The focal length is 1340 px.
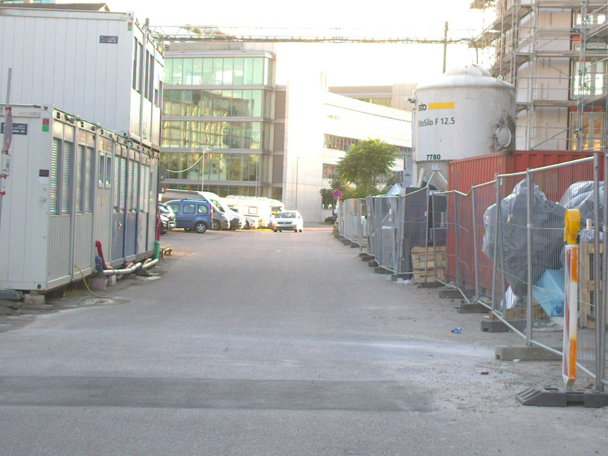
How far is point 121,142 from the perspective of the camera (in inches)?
1068

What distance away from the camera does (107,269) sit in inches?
996

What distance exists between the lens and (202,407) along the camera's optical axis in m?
10.3

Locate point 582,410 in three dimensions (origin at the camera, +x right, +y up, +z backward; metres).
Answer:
(2.18, -1.42, -10.45)

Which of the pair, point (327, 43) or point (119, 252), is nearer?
point (119, 252)

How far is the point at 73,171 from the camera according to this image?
21.4 metres

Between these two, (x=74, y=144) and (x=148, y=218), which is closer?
(x=74, y=144)

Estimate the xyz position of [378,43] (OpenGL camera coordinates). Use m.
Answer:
(2.16, 5.27, -38.44)

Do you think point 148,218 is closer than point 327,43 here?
Yes

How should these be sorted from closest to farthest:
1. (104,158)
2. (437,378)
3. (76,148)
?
(437,378) < (76,148) < (104,158)

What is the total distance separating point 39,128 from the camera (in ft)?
66.4

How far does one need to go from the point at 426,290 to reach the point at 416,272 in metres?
3.25

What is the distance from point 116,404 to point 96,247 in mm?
13965

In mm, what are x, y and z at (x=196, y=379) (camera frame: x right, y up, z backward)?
(-983, -1378, -12215)

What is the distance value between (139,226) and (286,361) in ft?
55.2

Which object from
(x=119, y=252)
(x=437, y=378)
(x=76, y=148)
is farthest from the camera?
(x=119, y=252)

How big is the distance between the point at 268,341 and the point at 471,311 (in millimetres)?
5540

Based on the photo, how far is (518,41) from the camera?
209 ft

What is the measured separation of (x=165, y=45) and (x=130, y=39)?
4.30 meters

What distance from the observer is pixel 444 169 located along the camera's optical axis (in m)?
32.4

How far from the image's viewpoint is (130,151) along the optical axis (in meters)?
28.1

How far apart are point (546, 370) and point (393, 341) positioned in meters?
3.34

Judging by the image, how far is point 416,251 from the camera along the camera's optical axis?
3065 centimetres
